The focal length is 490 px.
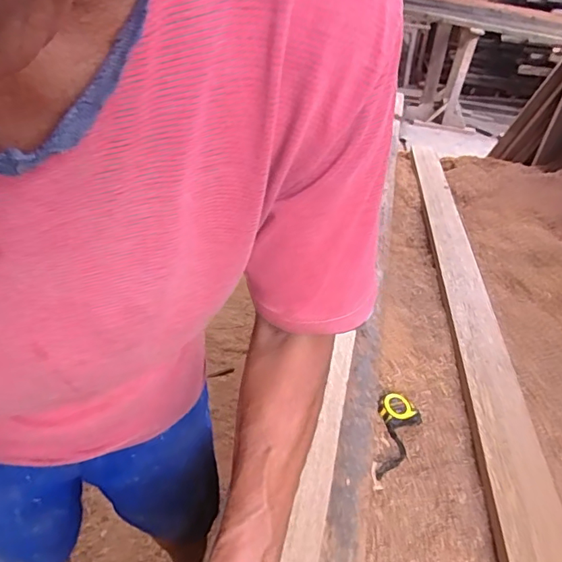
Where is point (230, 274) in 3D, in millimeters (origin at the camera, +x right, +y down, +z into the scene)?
(-35, -5, 339)

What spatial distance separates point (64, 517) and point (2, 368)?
435 mm

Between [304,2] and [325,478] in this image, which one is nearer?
[304,2]

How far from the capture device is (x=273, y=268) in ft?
1.156

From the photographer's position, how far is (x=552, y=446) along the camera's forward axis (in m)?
0.929

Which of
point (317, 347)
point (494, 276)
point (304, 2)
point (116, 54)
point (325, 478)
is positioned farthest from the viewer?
point (494, 276)

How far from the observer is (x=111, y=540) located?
3.857ft

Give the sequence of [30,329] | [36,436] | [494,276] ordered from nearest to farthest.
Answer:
[30,329], [36,436], [494,276]

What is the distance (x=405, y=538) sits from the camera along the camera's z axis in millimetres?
767

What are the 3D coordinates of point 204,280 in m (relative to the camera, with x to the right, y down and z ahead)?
(-0.051, 0.000, 0.328)

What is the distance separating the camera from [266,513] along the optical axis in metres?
0.392

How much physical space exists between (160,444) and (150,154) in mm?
481

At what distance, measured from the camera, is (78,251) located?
0.256 meters

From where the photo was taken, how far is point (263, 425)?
0.409 m

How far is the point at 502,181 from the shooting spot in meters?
1.772

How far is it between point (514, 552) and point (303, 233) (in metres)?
0.647

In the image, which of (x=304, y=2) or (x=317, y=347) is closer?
(x=304, y=2)

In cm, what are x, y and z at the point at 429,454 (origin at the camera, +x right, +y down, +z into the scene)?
(27.0, 31.5, 90.0)

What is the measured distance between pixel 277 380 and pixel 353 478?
1.092 ft

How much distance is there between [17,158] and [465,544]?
82.9 centimetres

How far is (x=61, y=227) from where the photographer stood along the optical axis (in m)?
0.239
